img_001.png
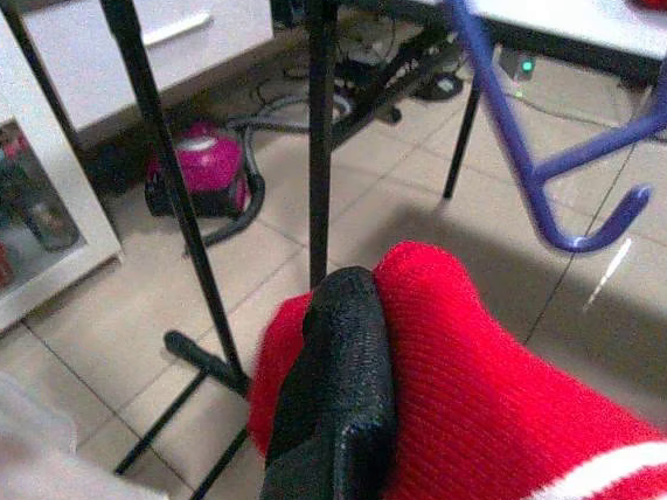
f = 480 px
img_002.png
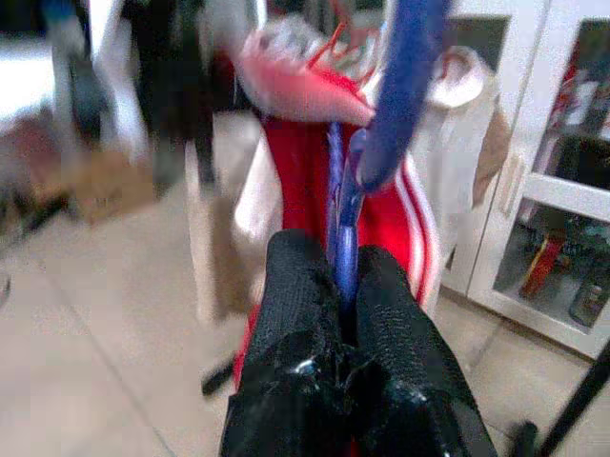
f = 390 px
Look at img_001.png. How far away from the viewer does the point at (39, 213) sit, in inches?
Approx. 37.3 inches.
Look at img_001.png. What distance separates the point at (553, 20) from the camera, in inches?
Approx. 13.2 inches.
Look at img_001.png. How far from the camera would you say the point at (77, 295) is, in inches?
Approx. 40.5 inches.
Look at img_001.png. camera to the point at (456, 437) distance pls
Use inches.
Approx. 2.2 inches.
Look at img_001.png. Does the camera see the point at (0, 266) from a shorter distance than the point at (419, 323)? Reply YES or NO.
NO.
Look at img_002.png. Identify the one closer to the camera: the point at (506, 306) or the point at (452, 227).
The point at (452, 227).
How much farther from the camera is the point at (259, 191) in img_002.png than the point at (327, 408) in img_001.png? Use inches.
16.1 inches.
